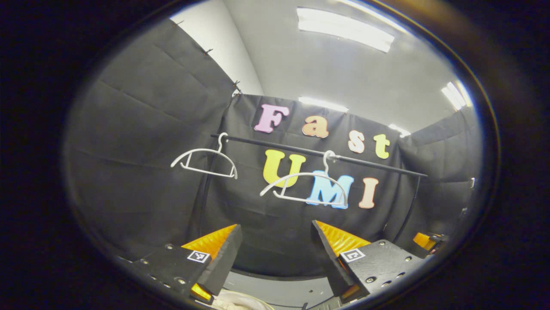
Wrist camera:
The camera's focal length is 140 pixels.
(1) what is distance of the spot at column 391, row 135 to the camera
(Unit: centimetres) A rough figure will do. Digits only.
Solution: 63
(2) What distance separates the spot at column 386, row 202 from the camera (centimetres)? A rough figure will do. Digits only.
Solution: 56
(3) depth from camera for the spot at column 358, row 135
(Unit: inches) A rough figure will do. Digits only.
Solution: 27
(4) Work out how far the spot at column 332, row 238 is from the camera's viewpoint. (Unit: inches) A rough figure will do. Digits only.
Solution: 4
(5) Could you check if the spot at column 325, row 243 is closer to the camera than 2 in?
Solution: no
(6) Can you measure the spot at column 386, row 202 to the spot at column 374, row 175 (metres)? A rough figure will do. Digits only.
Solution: 0.21
